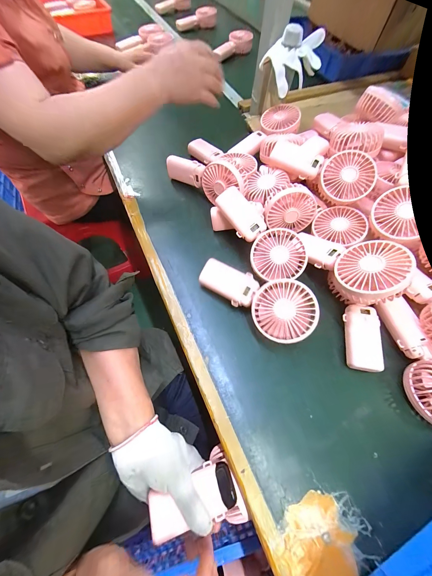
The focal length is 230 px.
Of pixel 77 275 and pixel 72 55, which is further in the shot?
pixel 72 55

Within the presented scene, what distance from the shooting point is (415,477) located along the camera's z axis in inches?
10.80

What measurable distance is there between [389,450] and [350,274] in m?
0.226

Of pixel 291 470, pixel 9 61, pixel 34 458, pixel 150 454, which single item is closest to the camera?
pixel 34 458

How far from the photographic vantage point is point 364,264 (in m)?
0.304

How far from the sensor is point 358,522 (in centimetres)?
25.2

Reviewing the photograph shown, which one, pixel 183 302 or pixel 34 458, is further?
pixel 183 302

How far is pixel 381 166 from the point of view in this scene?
42.0 centimetres

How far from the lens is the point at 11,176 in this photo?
606 mm

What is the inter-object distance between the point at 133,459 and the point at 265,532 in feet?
0.535

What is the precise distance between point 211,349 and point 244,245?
0.686 ft

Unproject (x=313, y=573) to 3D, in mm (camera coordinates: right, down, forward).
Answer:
(100, 293, 232)

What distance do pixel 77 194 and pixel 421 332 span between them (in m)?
0.855

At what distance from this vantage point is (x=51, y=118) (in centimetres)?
39.7

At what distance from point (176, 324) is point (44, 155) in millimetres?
419

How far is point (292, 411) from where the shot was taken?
302 millimetres

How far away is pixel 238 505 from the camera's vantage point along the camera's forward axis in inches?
10.77

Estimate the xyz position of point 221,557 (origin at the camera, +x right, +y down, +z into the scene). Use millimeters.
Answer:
(10, 534, 448)

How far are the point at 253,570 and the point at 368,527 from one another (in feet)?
2.139

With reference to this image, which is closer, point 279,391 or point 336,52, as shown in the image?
point 279,391

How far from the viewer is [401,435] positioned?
29.2 centimetres

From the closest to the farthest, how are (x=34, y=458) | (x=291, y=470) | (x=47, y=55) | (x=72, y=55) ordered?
(x=34, y=458) < (x=291, y=470) < (x=47, y=55) < (x=72, y=55)

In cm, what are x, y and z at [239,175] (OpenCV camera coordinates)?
(4.3, -20.4, 41.1)
